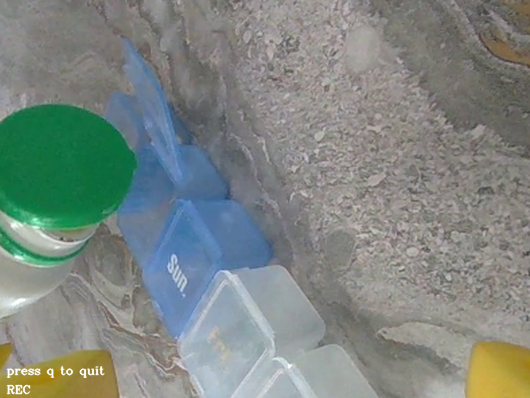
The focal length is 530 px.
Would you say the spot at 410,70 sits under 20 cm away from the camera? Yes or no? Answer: yes
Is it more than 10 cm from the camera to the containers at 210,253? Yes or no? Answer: yes
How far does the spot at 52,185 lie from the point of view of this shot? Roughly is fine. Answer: Roughly 13 cm.
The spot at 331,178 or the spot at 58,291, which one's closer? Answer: the spot at 331,178
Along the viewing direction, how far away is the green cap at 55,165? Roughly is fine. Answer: Roughly 14 cm from the viewpoint.
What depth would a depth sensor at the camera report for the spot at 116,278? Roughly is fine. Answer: The spot at 116,278 sits about 25 cm away.
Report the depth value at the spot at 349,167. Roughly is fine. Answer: The depth is 14 cm.
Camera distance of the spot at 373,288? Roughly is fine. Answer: It's 14 cm away.
